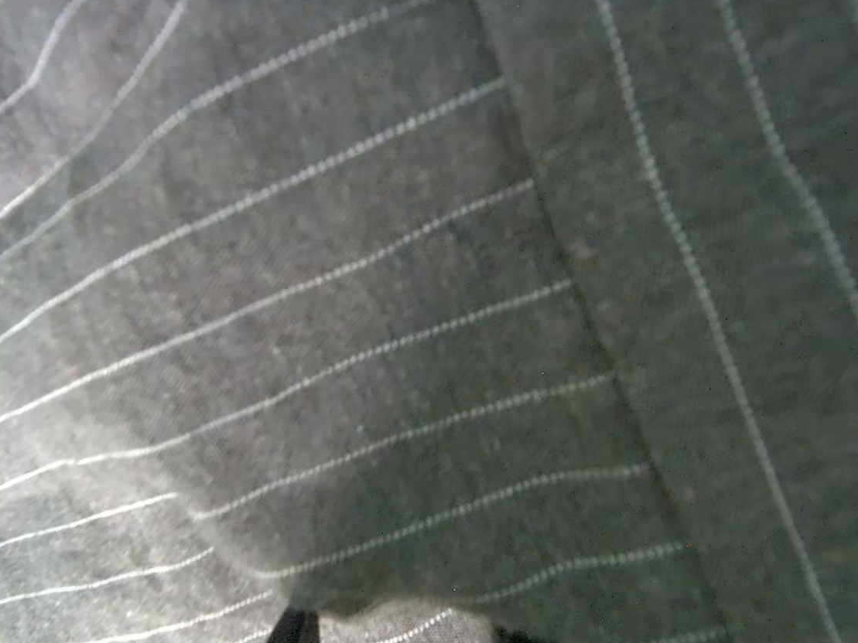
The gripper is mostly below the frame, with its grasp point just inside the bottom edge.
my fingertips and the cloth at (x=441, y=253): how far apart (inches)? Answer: 2.5
